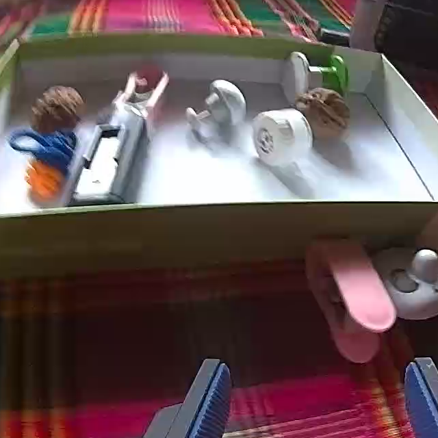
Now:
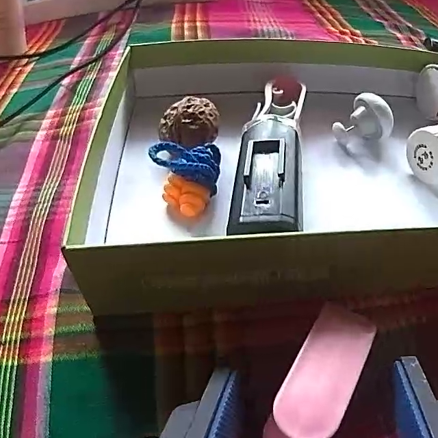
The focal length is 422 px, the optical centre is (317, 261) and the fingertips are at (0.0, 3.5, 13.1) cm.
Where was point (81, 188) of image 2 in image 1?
out of view
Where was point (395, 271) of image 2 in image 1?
[207, 244]
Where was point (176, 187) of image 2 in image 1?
[35, 170]
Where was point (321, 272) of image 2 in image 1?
[136, 244]
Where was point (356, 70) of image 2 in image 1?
[224, 60]
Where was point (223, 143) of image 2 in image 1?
[83, 129]
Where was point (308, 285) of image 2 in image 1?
[128, 257]
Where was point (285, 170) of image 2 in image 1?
[122, 154]
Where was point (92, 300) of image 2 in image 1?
out of view
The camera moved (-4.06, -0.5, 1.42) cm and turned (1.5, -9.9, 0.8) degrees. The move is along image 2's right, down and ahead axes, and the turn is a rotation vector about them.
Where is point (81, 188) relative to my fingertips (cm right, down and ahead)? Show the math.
Match in image 1: out of view, so can't triangulate
Estimated depth: about 11.9 cm
Right of the camera: about -7.6 cm
Down from the camera: about -2.3 cm
Offset = (right, down, depth) - fingertips = (-7.6, -2.3, 11.9) - (0.0, 3.5, 13.1) = (-7.6, -5.8, -1.2) cm
Between the fingers? no
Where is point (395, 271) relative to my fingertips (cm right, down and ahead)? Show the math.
Match in image 1: (207, 244)
Lens distortion: small
With the camera's turn undone = (207, 244) rotated by (-1.5, 9.9, -0.8) degrees = (282, 256)
Shift in x = 282 - 395 = -113 px
Pixels from centre = 282 - 317 = -35 px
Depth = (focal length * move right - pixels from centre * move ahead) / shift = (422 * (-4.06) - (-35) * 1.42) / (-113) = (-1713.32 - (-49.7)) / (-113) = -1663.62 / (-113) = 14.7 cm
Right of the camera = (x - centre x) * depth / focal length = (395 - 317) * 14.7 / 422 = 2.7 cm
Down from the camera = (y - centre y) * depth / focal length = (271 - 261) * 14.7 / 422 = 0.3 cm
Offset = (right, down, depth) - fingertips = (2.7, 0.3, 14.7) - (0.0, 3.5, 13.1) = (2.7, -3.2, 1.6) cm
Between the fingers? no
